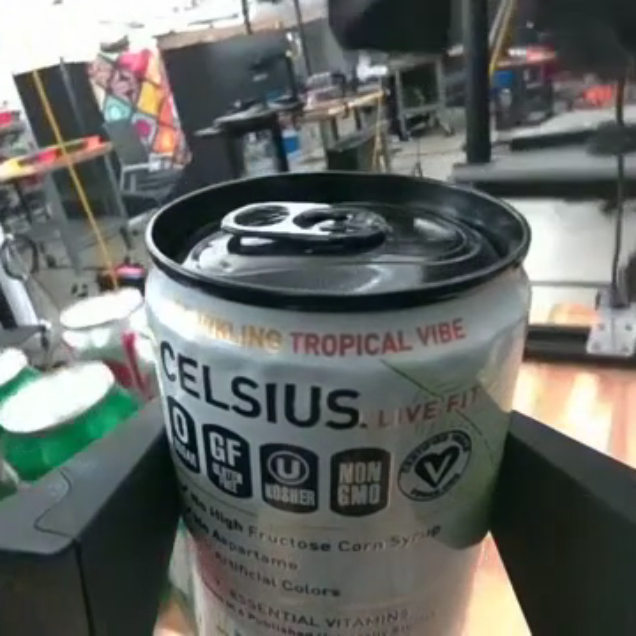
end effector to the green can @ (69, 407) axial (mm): 126
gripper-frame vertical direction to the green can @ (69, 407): down
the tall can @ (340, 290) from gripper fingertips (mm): 48
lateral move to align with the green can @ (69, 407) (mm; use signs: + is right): -101
